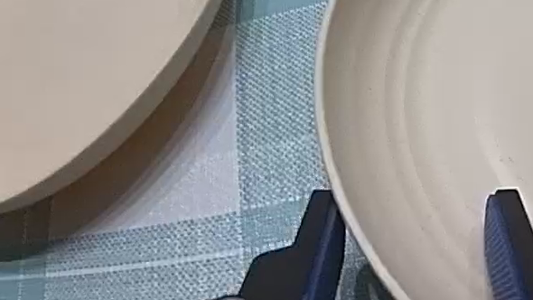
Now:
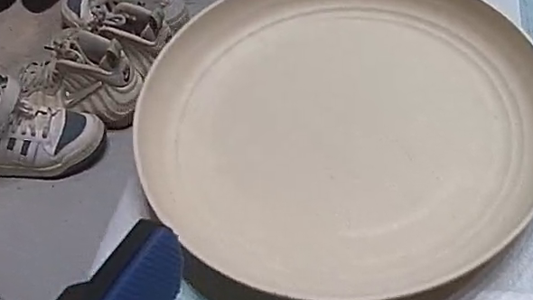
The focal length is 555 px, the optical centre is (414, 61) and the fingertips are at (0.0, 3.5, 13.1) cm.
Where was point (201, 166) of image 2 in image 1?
out of view
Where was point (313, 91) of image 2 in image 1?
[31, 11]
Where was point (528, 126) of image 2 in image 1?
out of view
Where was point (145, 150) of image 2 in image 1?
out of view
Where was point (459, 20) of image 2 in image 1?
out of view
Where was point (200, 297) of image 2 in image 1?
out of view
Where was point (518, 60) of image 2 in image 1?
out of view
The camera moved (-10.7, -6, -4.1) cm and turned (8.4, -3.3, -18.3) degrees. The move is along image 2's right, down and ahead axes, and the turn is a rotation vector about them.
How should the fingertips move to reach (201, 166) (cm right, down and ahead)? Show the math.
In image 1: out of view, so can't triangulate
Depth by eye ≈ 23.5 cm
Right of the camera ≈ -9.6 cm
Down from the camera ≈ 4.7 cm
From the fingertips = (right, down, depth) − fingertips = (-9.6, 4.7, 23.5) − (0.0, 3.5, 13.1) = (-9.6, 1.2, 10.4) cm
Is that point where the fingertips would close? no
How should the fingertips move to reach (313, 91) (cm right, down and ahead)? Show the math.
In image 1: (31, 11)
Lens distortion: too large to triangulate
Depth by eye ≈ 27.3 cm
Right of the camera = (x − centre x) × depth / focal length = (313 − 414) × 27.3 / 555 = -5.0 cm
Down from the camera = (y − centre y) × depth / focal length = (91 − 61) × 27.3 / 555 = 1.5 cm
From the fingertips = (right, down, depth) − fingertips = (-5.0, 1.5, 27.3) − (0.0, 3.5, 13.1) = (-5.0, -2.0, 14.2) cm
Is that point where the fingertips would close? no
